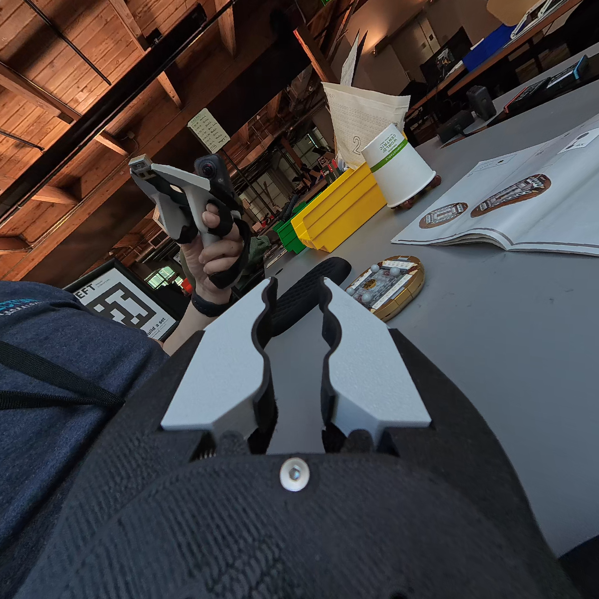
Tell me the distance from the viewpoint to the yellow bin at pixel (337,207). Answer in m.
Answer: 0.540 meters
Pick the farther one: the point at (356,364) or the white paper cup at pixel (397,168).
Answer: the white paper cup at pixel (397,168)
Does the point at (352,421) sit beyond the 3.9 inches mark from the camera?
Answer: no
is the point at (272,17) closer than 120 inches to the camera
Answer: no
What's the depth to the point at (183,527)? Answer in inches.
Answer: 1.7 inches
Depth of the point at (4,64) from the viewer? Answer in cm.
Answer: 235.6 centimeters
